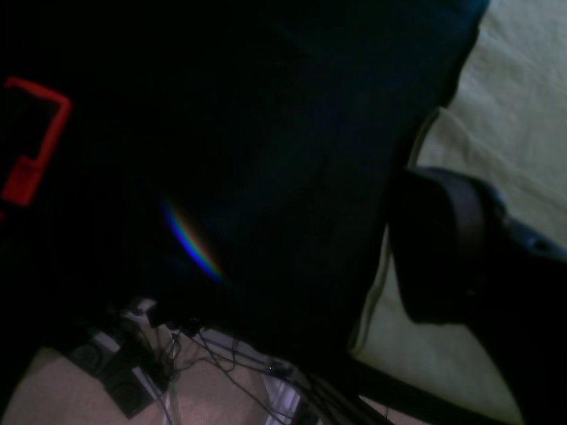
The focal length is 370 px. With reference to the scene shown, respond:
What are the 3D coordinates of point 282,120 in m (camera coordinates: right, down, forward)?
(-0.001, -0.052, 0.209)

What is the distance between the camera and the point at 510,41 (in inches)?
10.19

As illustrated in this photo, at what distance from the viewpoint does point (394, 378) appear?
0.205 m

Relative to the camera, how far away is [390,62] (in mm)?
232

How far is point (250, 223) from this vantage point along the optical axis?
0.644ft

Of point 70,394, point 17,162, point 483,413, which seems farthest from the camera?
point 70,394

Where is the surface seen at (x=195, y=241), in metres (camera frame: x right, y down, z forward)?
(-0.045, 0.015, 0.188)

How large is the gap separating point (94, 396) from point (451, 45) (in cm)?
89.5

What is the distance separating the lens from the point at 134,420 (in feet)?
2.583

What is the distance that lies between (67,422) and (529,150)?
3.063ft

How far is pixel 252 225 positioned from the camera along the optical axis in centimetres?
19.6

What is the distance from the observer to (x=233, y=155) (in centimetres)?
19.8

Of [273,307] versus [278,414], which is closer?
[273,307]

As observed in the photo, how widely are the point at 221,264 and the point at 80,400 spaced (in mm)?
796

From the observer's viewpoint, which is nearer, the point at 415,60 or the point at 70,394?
the point at 415,60

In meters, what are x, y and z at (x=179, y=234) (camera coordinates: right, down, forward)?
(-0.053, 0.011, 0.186)

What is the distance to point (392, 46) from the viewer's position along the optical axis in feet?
0.766

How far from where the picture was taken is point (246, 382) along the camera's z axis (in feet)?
2.804

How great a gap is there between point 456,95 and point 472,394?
0.180m

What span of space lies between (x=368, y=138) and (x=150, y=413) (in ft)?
2.714

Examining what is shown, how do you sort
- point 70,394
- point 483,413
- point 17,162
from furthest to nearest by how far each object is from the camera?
point 70,394 > point 483,413 > point 17,162

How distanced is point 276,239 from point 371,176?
0.224 ft

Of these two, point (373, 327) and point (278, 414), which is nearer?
point (373, 327)
